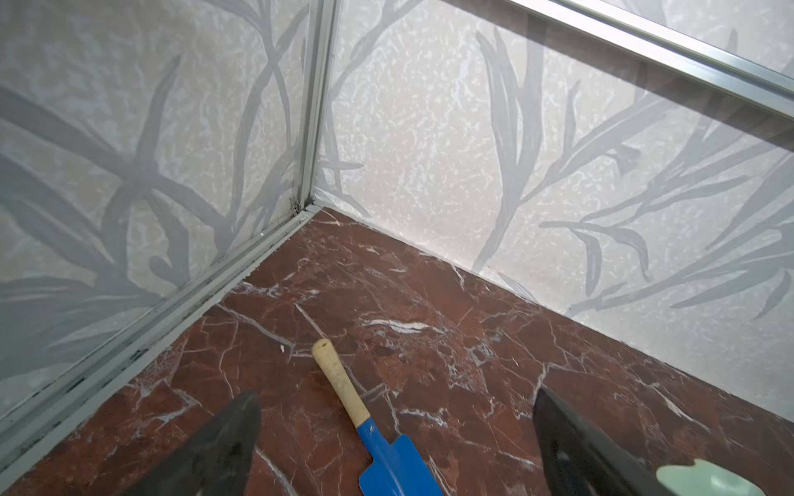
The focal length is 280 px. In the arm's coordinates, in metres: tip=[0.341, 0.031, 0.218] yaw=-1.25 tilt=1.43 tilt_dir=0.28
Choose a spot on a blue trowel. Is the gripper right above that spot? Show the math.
Blue trowel: at (398, 474)
Going straight down, the gripper lands: below the picture
Error right in the picture ≈ 0.071 m
Error up in the picture ≈ 0.050 m
Picture right, in the arm's axes = (cos(yaw), sin(yaw)) = (cos(-1.25), sin(-1.25)) = (0.315, -0.949)
Picture up, in the arm's axes = (-sin(yaw), cos(yaw)) = (0.949, 0.315)
Move = error right * picture right + error up * picture up = 0.071 * (0.315, -0.949) + 0.050 * (0.949, 0.315) = (0.070, -0.052) m
Goal = tip + move = (0.341, 0.031) + (0.070, -0.052) = (0.411, -0.021) m
Distance to move = sqrt(0.070^2 + (-0.052)^2) = 0.087 m
Lined up (within 0.02 m)? 0.087 >= 0.02, so no
